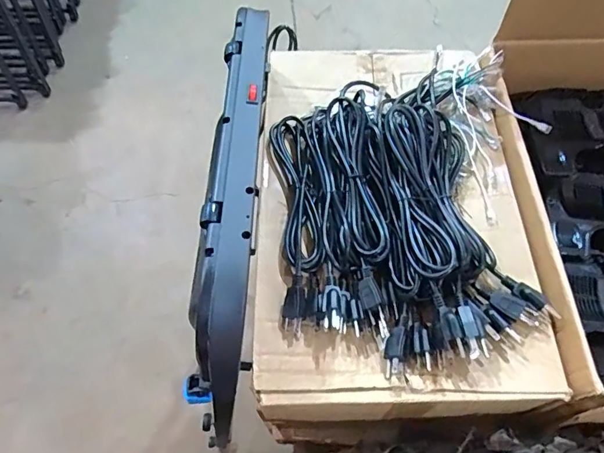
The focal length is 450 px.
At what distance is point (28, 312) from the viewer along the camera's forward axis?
155.9cm

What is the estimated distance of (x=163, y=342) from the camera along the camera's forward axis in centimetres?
146.7

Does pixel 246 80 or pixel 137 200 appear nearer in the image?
pixel 246 80

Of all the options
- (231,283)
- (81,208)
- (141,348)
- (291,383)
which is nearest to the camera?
(231,283)

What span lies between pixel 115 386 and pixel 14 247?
698 millimetres

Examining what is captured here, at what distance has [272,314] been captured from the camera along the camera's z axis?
0.53m

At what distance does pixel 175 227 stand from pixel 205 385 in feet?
4.12

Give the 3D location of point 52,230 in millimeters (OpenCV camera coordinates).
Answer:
(-941, 14, 1712)

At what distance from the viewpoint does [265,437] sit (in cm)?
132.2

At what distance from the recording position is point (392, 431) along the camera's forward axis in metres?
0.65

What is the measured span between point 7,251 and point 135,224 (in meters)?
0.46

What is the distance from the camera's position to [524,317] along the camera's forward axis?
0.51m

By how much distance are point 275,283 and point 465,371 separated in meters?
0.23

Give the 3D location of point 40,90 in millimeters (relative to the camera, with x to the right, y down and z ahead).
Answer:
(-1190, -618, 2068)

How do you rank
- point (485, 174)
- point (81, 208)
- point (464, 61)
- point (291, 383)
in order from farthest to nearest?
1. point (81, 208)
2. point (464, 61)
3. point (485, 174)
4. point (291, 383)

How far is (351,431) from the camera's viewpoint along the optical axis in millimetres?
672

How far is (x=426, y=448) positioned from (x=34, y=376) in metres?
1.36

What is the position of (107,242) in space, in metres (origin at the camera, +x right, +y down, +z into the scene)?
(-0.729, 0.060, 1.697)

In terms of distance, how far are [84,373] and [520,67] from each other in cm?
144.6

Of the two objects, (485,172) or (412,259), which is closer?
(412,259)

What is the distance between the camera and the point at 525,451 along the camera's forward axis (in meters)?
0.50

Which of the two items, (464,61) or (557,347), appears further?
(464,61)

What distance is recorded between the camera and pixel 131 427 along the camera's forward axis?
1.34 meters
